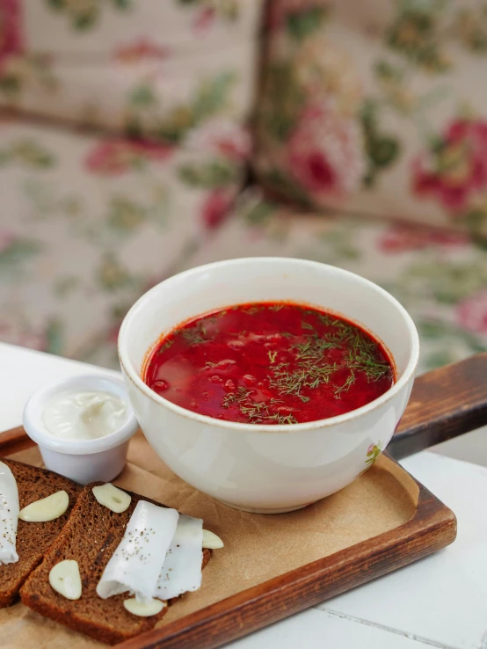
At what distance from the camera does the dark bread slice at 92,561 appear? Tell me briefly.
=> The camera sees the dark bread slice at 92,561 at a depth of 54.9 cm.
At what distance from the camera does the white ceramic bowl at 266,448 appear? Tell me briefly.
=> The camera sees the white ceramic bowl at 266,448 at a depth of 51.7 cm.
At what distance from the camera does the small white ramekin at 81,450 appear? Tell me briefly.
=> The camera sees the small white ramekin at 81,450 at a depth of 59.1 cm.
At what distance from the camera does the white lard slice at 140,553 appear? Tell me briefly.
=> The camera sees the white lard slice at 140,553 at a depth of 53.5 cm.
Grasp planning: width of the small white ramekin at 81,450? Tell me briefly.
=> Side to side, the width of the small white ramekin at 81,450 is about 6.2 cm.
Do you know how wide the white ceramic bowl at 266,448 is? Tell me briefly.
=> The white ceramic bowl at 266,448 is approximately 13.8 cm in width.
